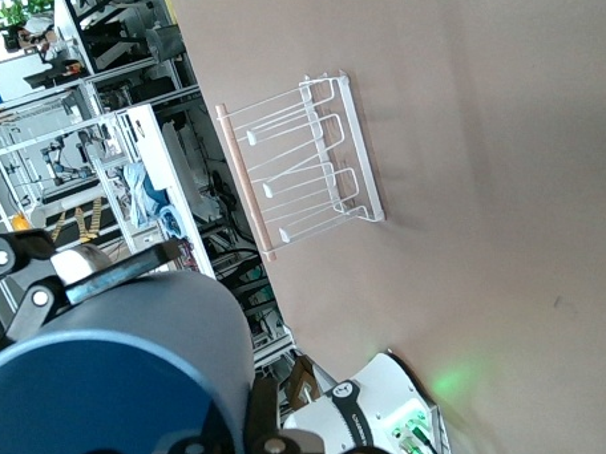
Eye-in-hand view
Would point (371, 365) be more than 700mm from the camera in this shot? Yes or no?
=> yes
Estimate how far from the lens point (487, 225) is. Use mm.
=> 620mm.
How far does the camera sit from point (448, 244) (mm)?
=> 706mm from the camera.
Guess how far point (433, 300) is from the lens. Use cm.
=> About 79.7cm.
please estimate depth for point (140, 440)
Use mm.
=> Estimated at 200mm.
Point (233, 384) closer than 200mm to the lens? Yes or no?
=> yes
